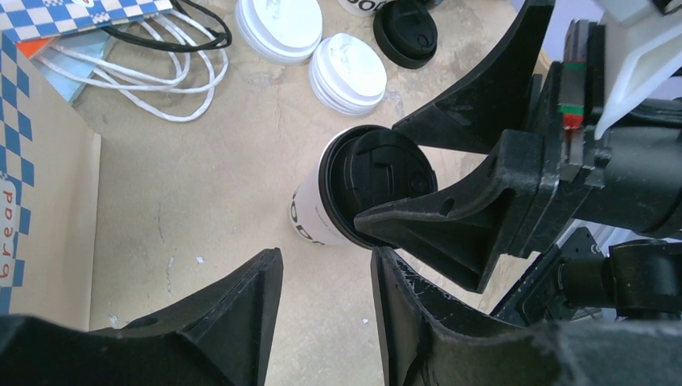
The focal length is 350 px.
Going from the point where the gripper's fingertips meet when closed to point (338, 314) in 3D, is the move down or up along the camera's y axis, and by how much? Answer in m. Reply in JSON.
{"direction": "down", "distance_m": 0.087}

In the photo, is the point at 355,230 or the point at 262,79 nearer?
the point at 355,230

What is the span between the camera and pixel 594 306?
0.431 metres

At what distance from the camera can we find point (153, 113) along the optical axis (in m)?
0.291

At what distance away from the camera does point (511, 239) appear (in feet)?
0.421

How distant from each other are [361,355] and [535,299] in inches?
9.89

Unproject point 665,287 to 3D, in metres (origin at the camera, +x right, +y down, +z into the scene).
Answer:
(0.320, 0.091, 0.343)

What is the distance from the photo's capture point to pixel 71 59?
0.267 meters

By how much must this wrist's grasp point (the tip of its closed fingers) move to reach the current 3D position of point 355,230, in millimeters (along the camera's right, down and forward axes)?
(14, -4, 69)

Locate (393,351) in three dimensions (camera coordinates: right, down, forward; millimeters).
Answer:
(14, 46, 101)

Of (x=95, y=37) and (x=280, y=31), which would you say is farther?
(x=280, y=31)

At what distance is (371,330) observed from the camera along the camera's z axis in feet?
1.118

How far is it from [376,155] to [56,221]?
195 mm

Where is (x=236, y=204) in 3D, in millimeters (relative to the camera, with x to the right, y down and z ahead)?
(-98, 7, 309)

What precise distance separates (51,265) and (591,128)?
266mm

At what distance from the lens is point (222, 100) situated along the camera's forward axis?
0.324 meters

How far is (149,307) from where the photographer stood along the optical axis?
263 mm

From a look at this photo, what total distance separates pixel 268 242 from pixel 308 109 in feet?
0.475

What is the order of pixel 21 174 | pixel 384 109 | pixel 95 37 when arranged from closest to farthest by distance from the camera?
pixel 21 174
pixel 95 37
pixel 384 109

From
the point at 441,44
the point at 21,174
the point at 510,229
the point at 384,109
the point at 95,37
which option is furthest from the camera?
the point at 441,44

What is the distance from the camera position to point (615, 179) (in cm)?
13.2

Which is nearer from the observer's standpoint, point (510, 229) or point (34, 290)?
point (510, 229)

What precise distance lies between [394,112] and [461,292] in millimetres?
225

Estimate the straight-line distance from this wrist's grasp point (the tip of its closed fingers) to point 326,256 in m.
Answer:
0.192

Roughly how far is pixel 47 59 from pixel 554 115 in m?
0.337

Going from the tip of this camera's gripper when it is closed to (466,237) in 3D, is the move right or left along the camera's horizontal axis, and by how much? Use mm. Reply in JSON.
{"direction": "right", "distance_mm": 66}

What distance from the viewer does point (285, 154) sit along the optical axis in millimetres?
341
